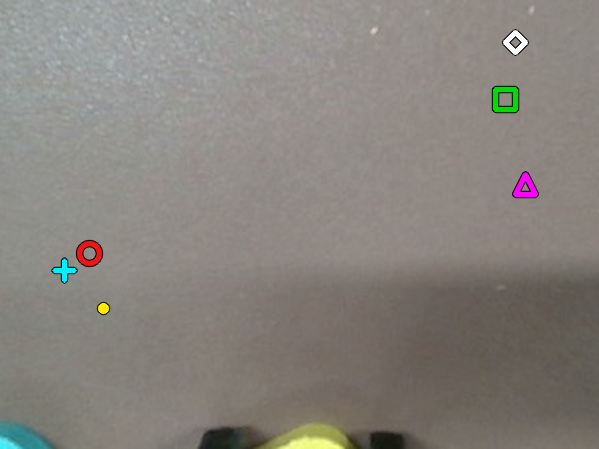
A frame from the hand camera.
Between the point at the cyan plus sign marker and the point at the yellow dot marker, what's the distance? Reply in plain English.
The estimated distance from the point at the yellow dot marker to the point at the cyan plus sign marker is 1 cm.
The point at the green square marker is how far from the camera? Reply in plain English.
The depth of the point at the green square marker is 15 cm.
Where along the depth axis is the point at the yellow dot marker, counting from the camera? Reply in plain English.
In this image, the depth of the point at the yellow dot marker is roughly 16 cm.
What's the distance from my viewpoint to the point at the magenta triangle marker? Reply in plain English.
The point at the magenta triangle marker sits 15 cm from the camera.
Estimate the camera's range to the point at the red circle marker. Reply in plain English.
In camera coordinates, the point at the red circle marker has a depth of 16 cm.
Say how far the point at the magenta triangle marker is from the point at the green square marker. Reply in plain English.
A string stretched from the point at the magenta triangle marker to the point at the green square marker would measure 2 cm.
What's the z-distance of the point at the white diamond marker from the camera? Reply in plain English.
Relative to the camera, the point at the white diamond marker sits at a depth of 15 cm.
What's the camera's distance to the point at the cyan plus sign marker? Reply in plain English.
The distance from the camera to the point at the cyan plus sign marker is 16 cm.
